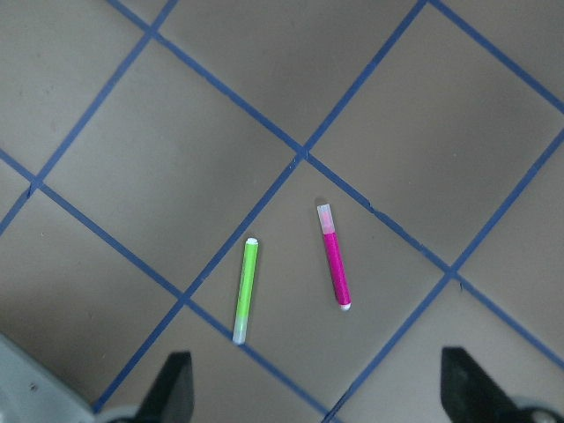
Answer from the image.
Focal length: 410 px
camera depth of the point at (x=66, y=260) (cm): 52.7
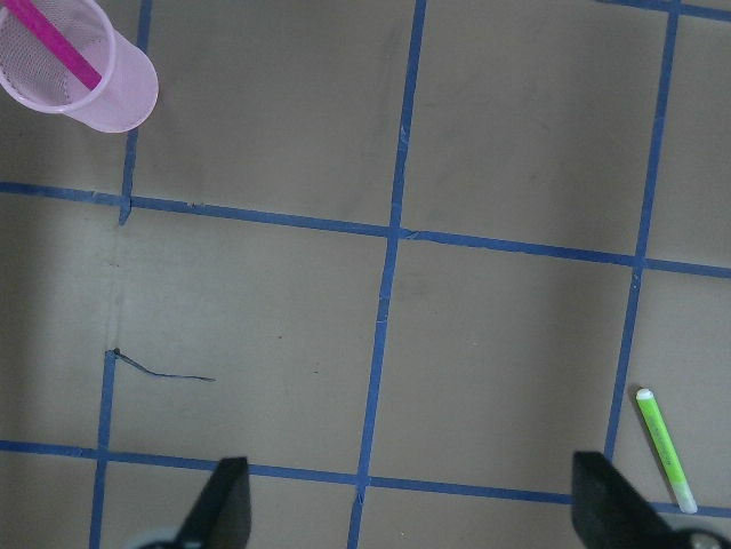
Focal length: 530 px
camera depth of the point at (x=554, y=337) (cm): 51.2
